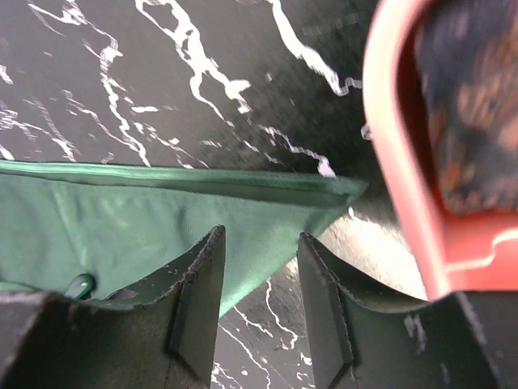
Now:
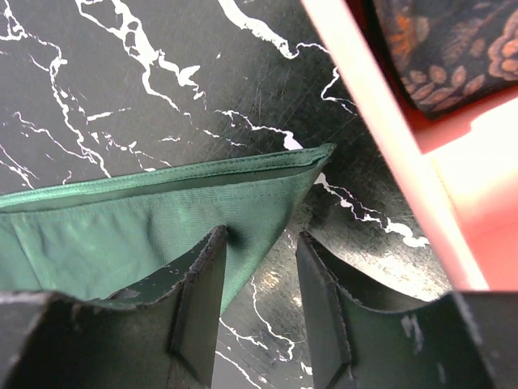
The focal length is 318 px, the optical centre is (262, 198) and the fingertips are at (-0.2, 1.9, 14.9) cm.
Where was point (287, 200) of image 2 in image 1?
[314, 221]
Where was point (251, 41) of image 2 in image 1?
[303, 71]
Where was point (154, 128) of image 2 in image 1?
[196, 130]
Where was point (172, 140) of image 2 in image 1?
[213, 145]
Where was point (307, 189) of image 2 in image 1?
[335, 216]
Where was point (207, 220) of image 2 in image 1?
[236, 223]
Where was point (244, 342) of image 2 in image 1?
[252, 327]
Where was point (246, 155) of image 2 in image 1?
[281, 171]
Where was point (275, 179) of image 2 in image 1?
[305, 200]
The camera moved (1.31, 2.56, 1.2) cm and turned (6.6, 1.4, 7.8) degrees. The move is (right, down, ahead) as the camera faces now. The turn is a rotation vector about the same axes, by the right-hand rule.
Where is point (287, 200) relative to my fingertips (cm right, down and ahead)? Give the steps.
Same point in image 1: (314, 221)
Lens distortion: small
With the camera's turn undone = (314, 221) rotated by (-6.6, -1.4, -7.8) degrees = (312, 251)
Parallax in y = 251 − 200 = 51 px
Pixels from centre = 251 − 198 = 53 px
Depth = (focal length × move down − pixels from centre × move ahead) ÷ parallax = (318 × 2.56 − 53 × 1.2) ÷ 51 = (814.08 − 63.6) ÷ 51 = 750.48 ÷ 51 = 14.7 cm
Right of the camera = (x − centre x) × depth ÷ focal length = (287 − 262) × 14.7 ÷ 318 = 1.2 cm
Down from the camera = (y − centre y) × depth ÷ focal length = (200 − 198) × 14.7 ÷ 318 = 0.1 cm
From the fingertips = (right, down, depth) − fingertips = (1.2, 0.1, 14.7) − (-0.2, 1.9, 14.9) = (1.4, -1.8, -0.2) cm
Is that point where the fingertips would close? maybe
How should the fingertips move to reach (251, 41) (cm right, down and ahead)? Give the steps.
Same point in image 1: (303, 71)
Lens distortion: small
With the camera's turn undone = (303, 71) rotated by (-6.6, -1.4, -7.8) degrees = (279, 108)
Parallax in y = 108 − 41 = 67 px
Pixels from centre = 108 − 198 = -90 px
Depth = (focal length × move down − pixels from centre × move ahead) ÷ parallax = (318 × 2.56 − (-90) × 1.2) ÷ 67 = (814.08 − (-108)) ÷ 67 = 922.08 ÷ 67 = 13.8 cm
Right of the camera = (x − centre x) × depth ÷ focal length = (251 − 262) × 13.8 ÷ 318 = -0.5 cm
Down from the camera = (y − centre y) × depth ÷ focal length = (41 − 198) × 13.8 ÷ 318 = -6.8 cm
From the fingertips = (right, down, depth) − fingertips = (-0.5, -6.8, 13.8) − (-0.2, 1.9, 14.9) = (-0.3, -8.7, -1.1) cm
Is that point where the fingertips would close? no
